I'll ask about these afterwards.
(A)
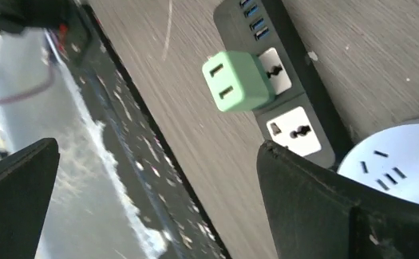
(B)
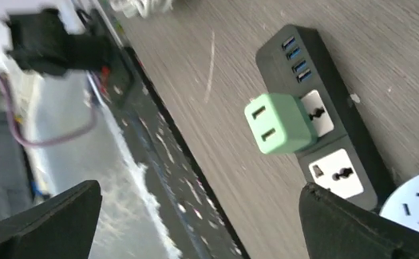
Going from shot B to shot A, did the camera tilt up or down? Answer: down
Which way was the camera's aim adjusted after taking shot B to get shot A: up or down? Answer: down
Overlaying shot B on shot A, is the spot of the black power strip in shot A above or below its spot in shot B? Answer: above
